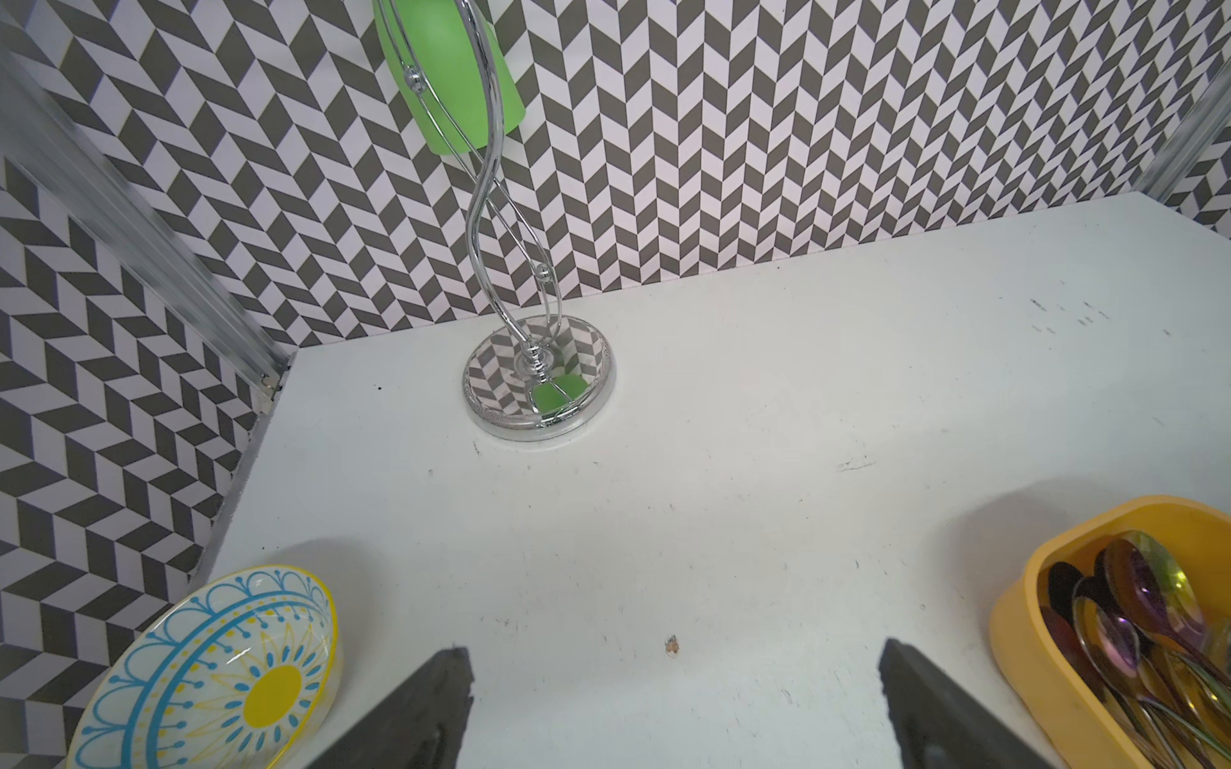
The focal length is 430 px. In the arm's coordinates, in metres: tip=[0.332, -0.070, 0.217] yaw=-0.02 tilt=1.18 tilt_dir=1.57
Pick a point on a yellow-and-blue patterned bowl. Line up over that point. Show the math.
Yellow-and-blue patterned bowl: at (207, 671)
Where the gripper would land: (668, 754)
Offset right in the image ≈ -0.287 m
Offset up in the image ≈ 0.038 m
Image right, in the arm's axes = (cos(yaw), sin(yaw)) = (cos(-0.02), sin(-0.02)) = (1.000, -0.020)
Image up, in the arm's axes = (-sin(yaw), cos(yaw)) = (0.020, 1.000)
Move = offset right × image right + offset up × image up = -0.287 × (1.000, -0.020) + 0.038 × (0.020, 1.000) = (-0.286, 0.044) m
Target = tip + move = (0.332, -0.070) + (-0.286, 0.044) = (0.046, -0.026) m
Distance to move = √((-0.286)² + 0.044²) = 0.289 m
Already lined up (within 0.02 m)? 0.289 ≥ 0.02, so no
